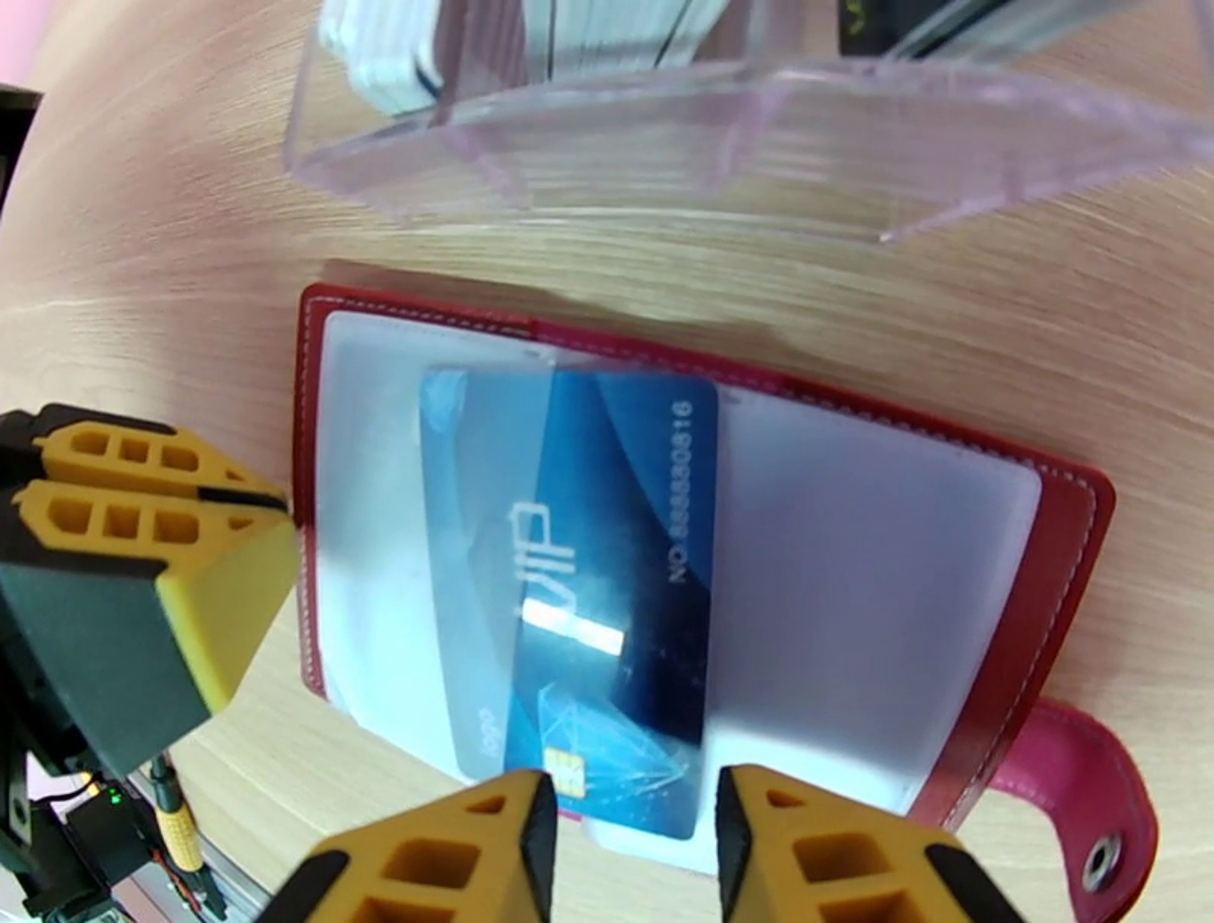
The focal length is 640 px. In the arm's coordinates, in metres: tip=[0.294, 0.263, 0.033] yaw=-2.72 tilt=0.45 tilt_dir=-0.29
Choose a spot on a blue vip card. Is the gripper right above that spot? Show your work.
Blue vip card: at (571, 481)
Spot straight below the gripper: (671, 745)
Gap right in the picture: about -0.017 m
Gap up in the picture: about 0.046 m
Picture right, in the arm's axes = (cos(yaw), sin(yaw)) = (cos(-2.72), sin(-2.72)) = (-0.912, -0.409)
Picture up, in the arm's axes = (-sin(yaw), cos(yaw)) = (0.409, -0.912)
Move = gap right * picture right + gap up * picture up = -0.017 * (-0.912, -0.409) + 0.046 * (0.409, -0.912) = (0.034, -0.035) m
Goal = tip + move = (0.294, 0.263) + (0.034, -0.035) = (0.328, 0.228) m
Distance to move = sqrt(0.034^2 + (-0.035)^2) = 0.049 m
Lined up (within 0.02 m)? 0.049 >= 0.02, so no
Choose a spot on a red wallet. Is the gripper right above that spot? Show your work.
Red wallet: at (1022, 744)
Spot straight below the gripper: (671, 745)
Gap right in the picture: about 0.063 m
Gap up in the picture: about 0.003 m
Picture right, in the arm's axes = (cos(yaw), sin(yaw)) = (cos(-2.72), sin(-2.72)) = (-0.912, -0.409)
Picture up, in the arm's axes = (-sin(yaw), cos(yaw)) = (0.409, -0.912)
Move = gap right * picture right + gap up * picture up = 0.063 * (-0.912, -0.409) + 0.003 * (0.409, -0.912) = (-0.056, -0.029) m
Goal = tip + move = (0.294, 0.263) + (-0.056, -0.029) = (0.238, 0.234) m
Distance to move = sqrt((-0.056)^2 + (-0.029)^2) = 0.063 m
Lined up (within 0.02 m)? 0.063 >= 0.02, so no
